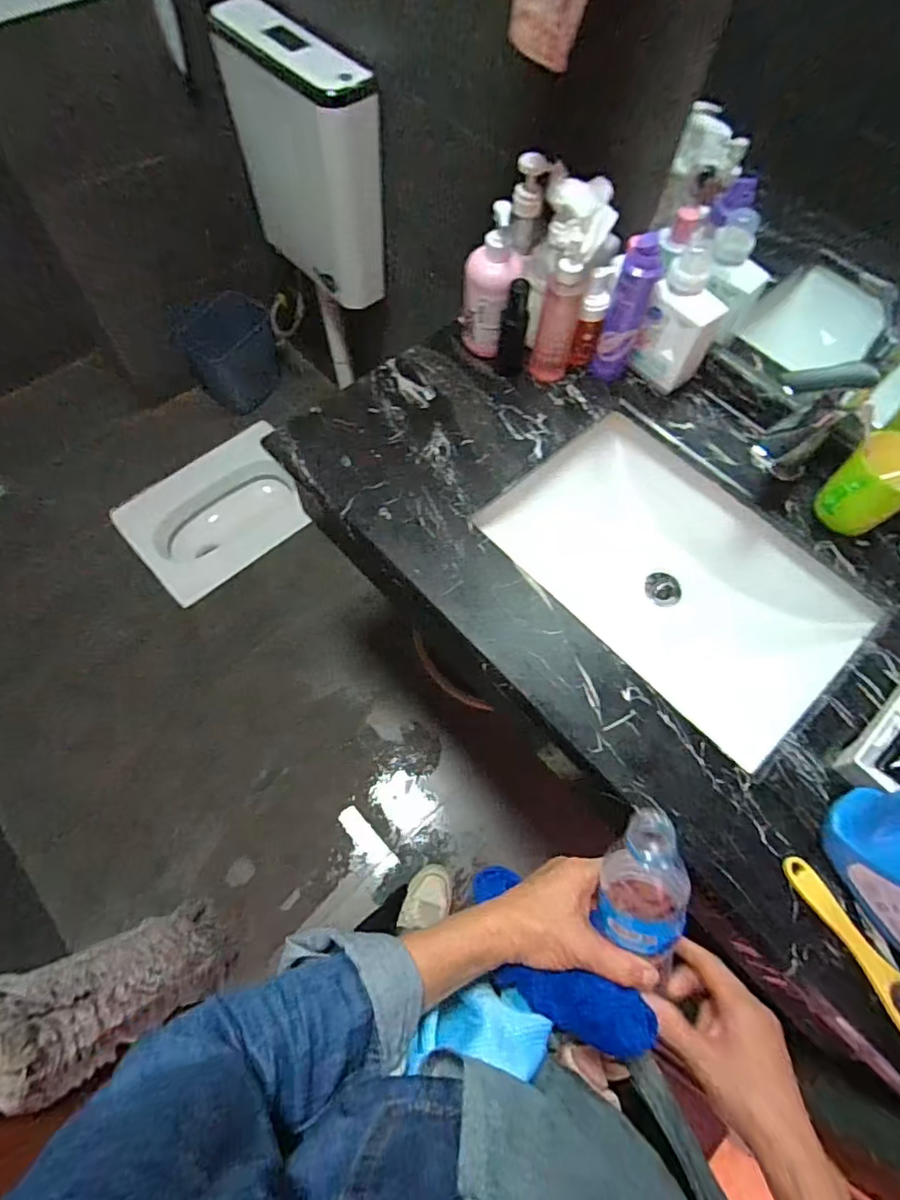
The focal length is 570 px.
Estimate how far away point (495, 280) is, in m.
0.704
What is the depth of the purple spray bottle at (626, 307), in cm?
73.0
